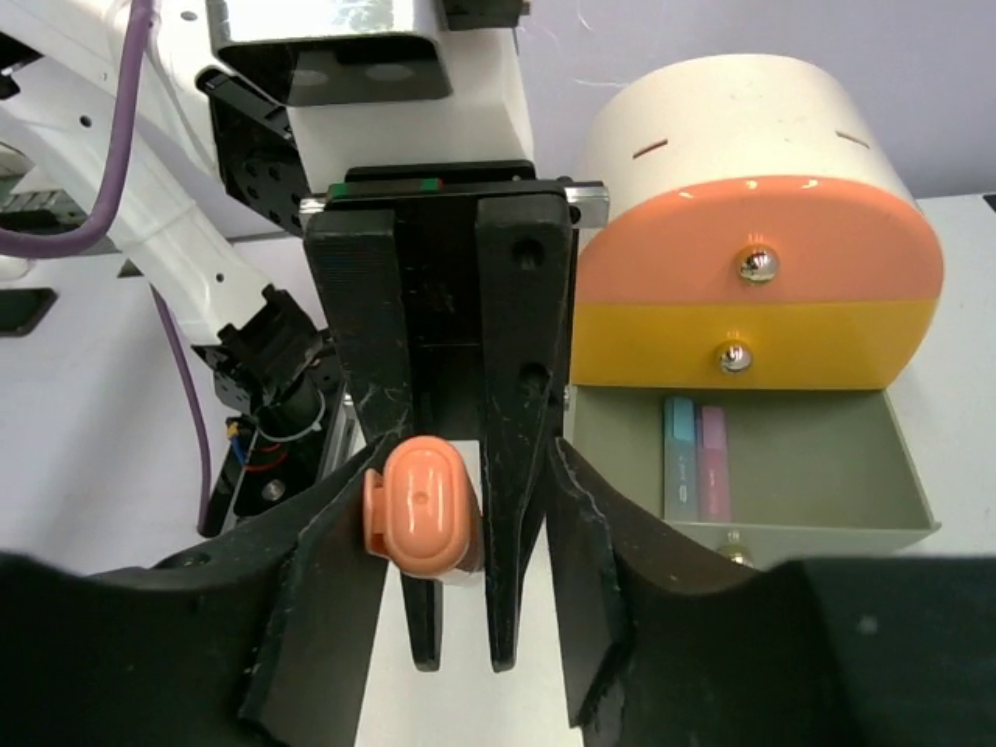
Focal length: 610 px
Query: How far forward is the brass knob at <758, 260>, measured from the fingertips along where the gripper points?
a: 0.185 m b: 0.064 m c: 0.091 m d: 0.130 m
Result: a
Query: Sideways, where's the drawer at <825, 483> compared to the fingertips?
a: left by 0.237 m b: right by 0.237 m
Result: b
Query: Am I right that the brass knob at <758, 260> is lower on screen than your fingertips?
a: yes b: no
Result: b
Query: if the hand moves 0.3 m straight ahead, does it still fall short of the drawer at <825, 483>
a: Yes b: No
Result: b
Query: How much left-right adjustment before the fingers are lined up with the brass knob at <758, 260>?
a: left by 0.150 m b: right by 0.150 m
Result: b
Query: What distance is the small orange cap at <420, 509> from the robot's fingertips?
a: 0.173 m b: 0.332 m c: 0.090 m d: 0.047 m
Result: d
